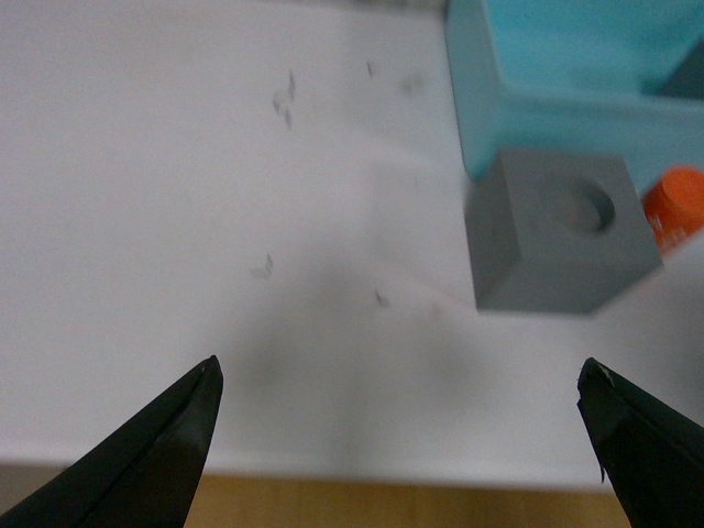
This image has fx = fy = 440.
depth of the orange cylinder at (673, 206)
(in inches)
About 11 in.
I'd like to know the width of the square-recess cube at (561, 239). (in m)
About 0.12 m.
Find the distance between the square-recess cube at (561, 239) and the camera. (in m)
About 0.27 m.
